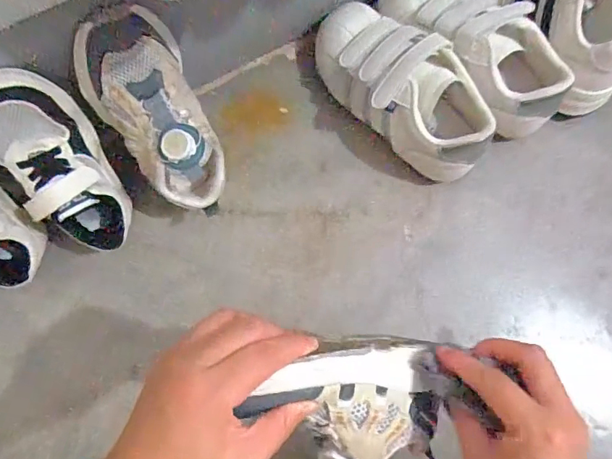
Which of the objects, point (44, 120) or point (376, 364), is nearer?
point (376, 364)

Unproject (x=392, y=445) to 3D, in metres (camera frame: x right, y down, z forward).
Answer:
(0.058, 0.145, 0.314)

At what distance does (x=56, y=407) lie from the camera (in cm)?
50.1

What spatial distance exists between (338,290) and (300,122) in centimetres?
20.9

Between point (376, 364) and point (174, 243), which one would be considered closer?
point (376, 364)

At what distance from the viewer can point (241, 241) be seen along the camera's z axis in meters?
0.53

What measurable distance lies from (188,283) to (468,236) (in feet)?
1.07

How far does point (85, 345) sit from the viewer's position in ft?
1.69

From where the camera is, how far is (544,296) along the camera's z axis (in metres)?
0.54

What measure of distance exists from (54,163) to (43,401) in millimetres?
259

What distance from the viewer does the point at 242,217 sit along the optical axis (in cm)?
53.4

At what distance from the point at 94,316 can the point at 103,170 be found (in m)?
0.17

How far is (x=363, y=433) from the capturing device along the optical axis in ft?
1.01

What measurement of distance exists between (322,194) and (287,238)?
0.216 feet

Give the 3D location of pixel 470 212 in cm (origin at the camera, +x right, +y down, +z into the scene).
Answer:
(19.3, -1.9, 55.5)

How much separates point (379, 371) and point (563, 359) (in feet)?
1.06

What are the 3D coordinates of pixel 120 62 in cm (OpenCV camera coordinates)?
(-16.1, -14.4, 40.8)

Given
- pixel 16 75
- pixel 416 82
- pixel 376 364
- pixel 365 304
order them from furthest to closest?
pixel 365 304 → pixel 416 82 → pixel 16 75 → pixel 376 364

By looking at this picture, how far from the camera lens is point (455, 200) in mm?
553

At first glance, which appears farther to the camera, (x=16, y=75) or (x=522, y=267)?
(x=522, y=267)

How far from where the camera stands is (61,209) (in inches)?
16.49

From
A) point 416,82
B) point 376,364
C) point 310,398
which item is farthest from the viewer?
point 416,82

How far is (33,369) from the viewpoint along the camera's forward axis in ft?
1.62
